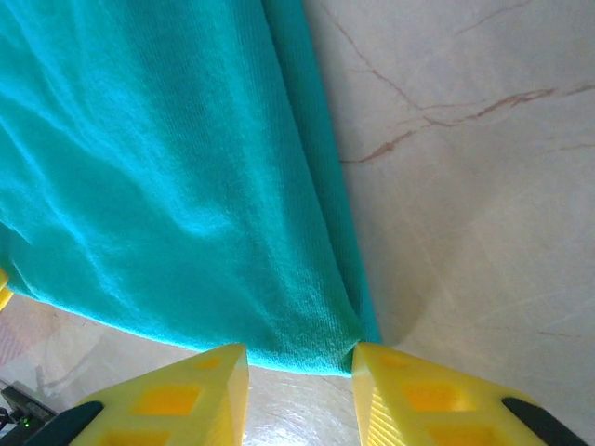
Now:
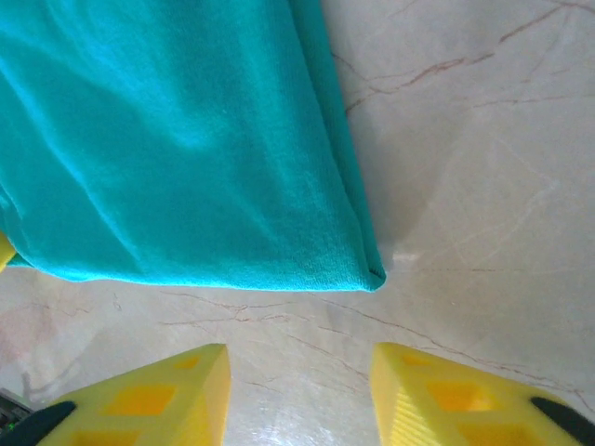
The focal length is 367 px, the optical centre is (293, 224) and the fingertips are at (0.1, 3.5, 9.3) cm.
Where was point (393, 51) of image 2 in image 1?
[459, 76]
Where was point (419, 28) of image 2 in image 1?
[497, 49]
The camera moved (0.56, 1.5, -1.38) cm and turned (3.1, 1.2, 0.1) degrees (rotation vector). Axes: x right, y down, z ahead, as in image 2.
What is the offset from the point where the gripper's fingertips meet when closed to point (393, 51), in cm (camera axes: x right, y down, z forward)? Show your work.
Match in image 1: (459, 76)
Lens distortion: small
With the camera's turn undone = (459, 76) rotated by (-3.1, -1.2, -0.1) degrees = (446, 100)
Disparity in x = 446 - 393 = 53 px
Pixels from centre = 446 - 293 = 153 px
Depth = (focal length × move right - pixels from centre × move ahead) / disparity = (367 × 0.56 - 153 × (-1.38)) / 53 = (205.52 - (-211.14)) / 53 = 416.66 / 53 = 7.9 cm
Right of the camera = (x - centre x) × depth / focal length = (393 - 293) × 7.9 / 367 = 2.2 cm
Down from the camera = (y - centre y) × depth / focal length = (51 - 224) × 7.9 / 367 = -3.7 cm
From the fingertips = (right, down, depth) - fingertips = (2.2, -3.7, 7.9) - (0.1, 3.5, 9.3) = (2.1, -7.2, -1.4) cm
Between the fingers? no
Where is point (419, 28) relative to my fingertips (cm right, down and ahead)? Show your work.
Match in image 1: (497, 49)
Lens distortion: small
With the camera's turn undone = (497, 49) rotated by (-3.1, -1.2, -0.1) degrees = (482, 74)
Disparity in x = 482 - 419 = 63 px
Pixels from centre = 482 - 293 = 189 px
Depth = (focal length × move right - pixels from centre × move ahead) / disparity = (367 × 0.56 - 189 × (-1.38)) / 63 = (205.52 - (-260.82)) / 63 = 466.34 / 63 = 7.4 cm
Right of the camera = (x - centre x) × depth / focal length = (419 - 293) × 7.4 / 367 = 2.5 cm
Down from the camera = (y - centre y) × depth / focal length = (28 - 224) × 7.4 / 367 = -4.0 cm
From the fingertips = (right, down, depth) - fingertips = (2.5, -4.0, 7.4) - (0.1, 3.5, 9.3) = (2.4, -7.5, -1.9) cm
Between the fingers? no
